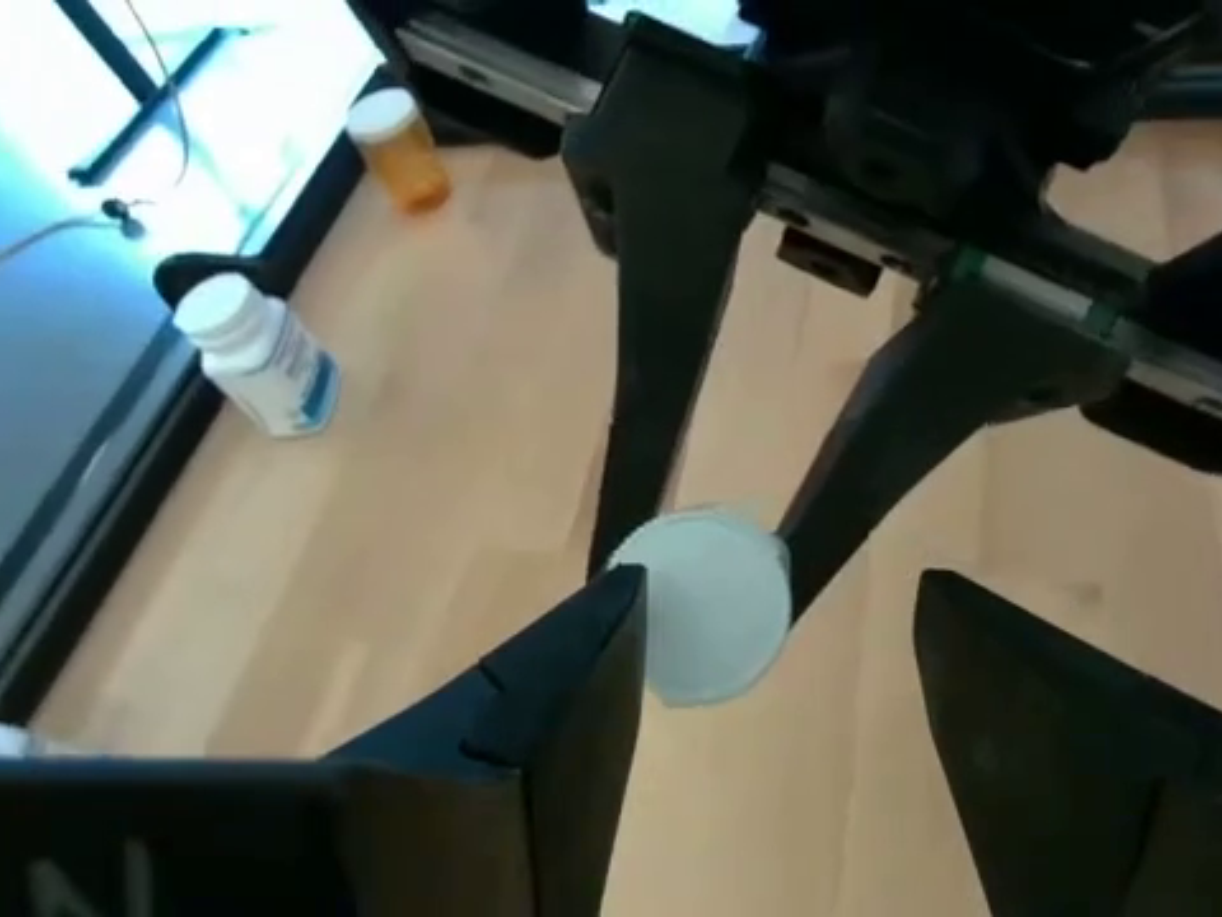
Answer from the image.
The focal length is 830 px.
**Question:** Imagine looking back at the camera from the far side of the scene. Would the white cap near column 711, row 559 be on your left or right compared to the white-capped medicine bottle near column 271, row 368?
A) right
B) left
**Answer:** B

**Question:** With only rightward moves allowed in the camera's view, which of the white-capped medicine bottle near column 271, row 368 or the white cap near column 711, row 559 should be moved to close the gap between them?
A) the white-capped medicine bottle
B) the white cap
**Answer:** A

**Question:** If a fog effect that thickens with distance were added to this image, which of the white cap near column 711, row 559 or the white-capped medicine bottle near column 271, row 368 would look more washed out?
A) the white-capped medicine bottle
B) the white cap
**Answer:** A

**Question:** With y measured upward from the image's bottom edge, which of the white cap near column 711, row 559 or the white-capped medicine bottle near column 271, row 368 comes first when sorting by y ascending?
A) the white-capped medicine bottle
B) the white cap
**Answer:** B

